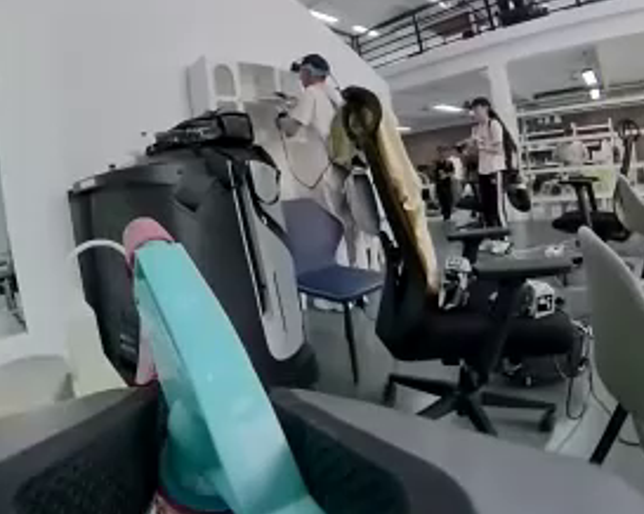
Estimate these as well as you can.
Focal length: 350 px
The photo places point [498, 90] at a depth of 5.04 meters.
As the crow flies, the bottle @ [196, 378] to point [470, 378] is 1.36 meters.
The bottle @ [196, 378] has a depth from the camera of 0.08 meters.
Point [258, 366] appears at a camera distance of 1.25 meters.
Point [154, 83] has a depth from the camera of 2.04 meters.
